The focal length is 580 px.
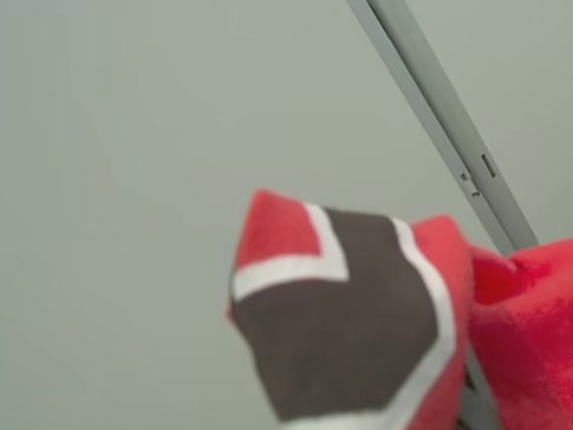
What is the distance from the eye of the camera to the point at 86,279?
51.8cm

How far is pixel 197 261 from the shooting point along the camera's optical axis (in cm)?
56.5

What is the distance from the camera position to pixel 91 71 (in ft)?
1.78

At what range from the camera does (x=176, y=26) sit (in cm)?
58.7

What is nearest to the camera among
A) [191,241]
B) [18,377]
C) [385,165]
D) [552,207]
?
[18,377]

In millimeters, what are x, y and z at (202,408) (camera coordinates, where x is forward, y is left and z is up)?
(547, 77, -181)

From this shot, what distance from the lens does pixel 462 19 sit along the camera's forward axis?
2.528 ft

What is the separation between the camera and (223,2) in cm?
61.4

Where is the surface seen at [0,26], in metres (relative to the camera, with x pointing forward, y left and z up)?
(0.513, 0.224, 0.149)

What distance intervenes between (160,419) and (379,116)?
1.355 feet

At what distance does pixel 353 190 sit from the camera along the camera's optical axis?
66.3 cm

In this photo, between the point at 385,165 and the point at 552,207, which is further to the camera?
the point at 552,207

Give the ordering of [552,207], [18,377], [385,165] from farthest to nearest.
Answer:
[552,207] → [385,165] → [18,377]

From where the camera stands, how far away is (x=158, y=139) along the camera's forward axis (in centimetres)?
56.4

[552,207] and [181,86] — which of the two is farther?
[552,207]

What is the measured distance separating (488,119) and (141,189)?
478 millimetres

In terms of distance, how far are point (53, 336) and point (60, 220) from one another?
9.5 centimetres

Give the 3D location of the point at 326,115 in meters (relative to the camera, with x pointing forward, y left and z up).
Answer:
(0.659, -0.048, 0.112)

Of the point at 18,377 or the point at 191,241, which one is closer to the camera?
the point at 18,377

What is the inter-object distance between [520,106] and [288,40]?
0.37 metres

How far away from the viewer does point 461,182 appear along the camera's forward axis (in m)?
0.74

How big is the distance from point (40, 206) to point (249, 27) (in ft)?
0.89

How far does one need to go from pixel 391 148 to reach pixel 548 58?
34.7cm
